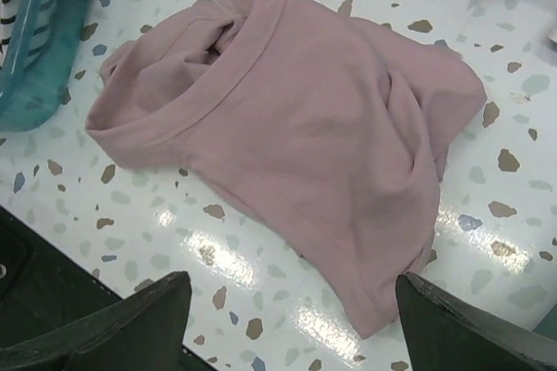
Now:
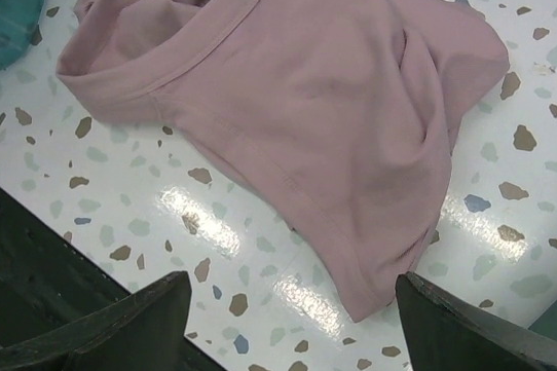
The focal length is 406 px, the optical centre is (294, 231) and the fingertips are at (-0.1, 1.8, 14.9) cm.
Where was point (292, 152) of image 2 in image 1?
[296, 186]
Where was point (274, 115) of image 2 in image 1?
[278, 154]
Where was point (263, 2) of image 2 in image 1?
[263, 57]
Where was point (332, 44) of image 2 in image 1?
[326, 89]
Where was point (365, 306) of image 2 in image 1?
[371, 323]
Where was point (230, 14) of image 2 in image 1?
[235, 69]
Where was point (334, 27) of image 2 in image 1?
[327, 74]
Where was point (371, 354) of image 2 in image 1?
[381, 369]
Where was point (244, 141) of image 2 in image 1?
[252, 178]
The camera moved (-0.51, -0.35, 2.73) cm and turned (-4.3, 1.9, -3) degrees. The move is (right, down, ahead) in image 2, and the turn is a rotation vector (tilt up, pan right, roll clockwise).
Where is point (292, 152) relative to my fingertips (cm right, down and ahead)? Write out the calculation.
Match in image 1: (296, 186)
Lens distortion: small
Corrected for the turn = (296, 186) rotated by (4.3, -1.9, 3) degrees = (286, 155)
Disparity in x = 286 - 292 = -6 px, too small to triangulate
Depth ≈ 29.3 cm
Right of the camera = (x - centre x) × depth / focal length = (292 - 294) × 29.3 / 406 = -0.1 cm
Down from the camera = (y - centre y) × depth / focal length = (152 - 231) × 29.3 / 406 = -5.7 cm
Offset = (right, down, depth) - fingertips = (-0.1, -5.7, 29.3) - (-0.1, 1.8, 14.9) = (0.0, -7.5, 14.4) cm
Between the fingers? no
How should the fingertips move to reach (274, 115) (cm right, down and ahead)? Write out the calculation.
Match in image 1: (278, 154)
Lens distortion: small
Corrected for the turn = (278, 154) rotated by (4.3, -1.9, 3) degrees = (269, 121)
Disparity in y = 121 - 115 = 6 px, too small to triangulate
Depth ≈ 28.9 cm
Right of the camera = (x - centre x) × depth / focal length = (274 - 294) × 28.9 / 406 = -1.4 cm
Down from the camera = (y - centre y) × depth / focal length = (115 - 231) × 28.9 / 406 = -8.3 cm
Offset = (right, down, depth) - fingertips = (-1.4, -8.3, 28.9) - (-0.1, 1.8, 14.9) = (-1.3, -10.1, 14.0) cm
Between the fingers? no
